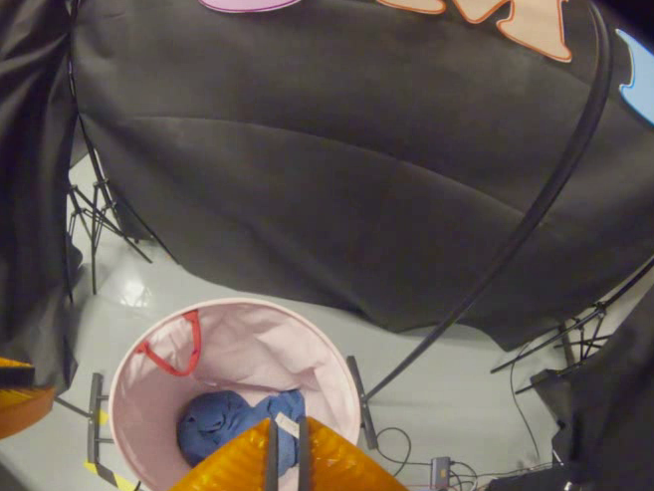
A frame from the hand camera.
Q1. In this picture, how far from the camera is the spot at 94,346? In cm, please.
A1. The camera is separated from the spot at 94,346 by 76.4 cm.

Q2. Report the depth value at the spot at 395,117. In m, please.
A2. Measured from the camera, the spot at 395,117 is 0.501 m away.

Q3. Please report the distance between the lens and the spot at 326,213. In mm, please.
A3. Relative to the camera, the spot at 326,213 sits at a depth of 690 mm.

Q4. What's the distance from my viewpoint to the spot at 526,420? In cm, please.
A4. Seen from the camera, the spot at 526,420 lies at a depth of 99.6 cm.

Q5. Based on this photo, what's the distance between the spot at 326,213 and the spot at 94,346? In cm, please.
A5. The spot at 94,346 lies at a distance from the spot at 326,213 of about 85.6 cm.

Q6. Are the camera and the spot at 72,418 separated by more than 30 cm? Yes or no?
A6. yes

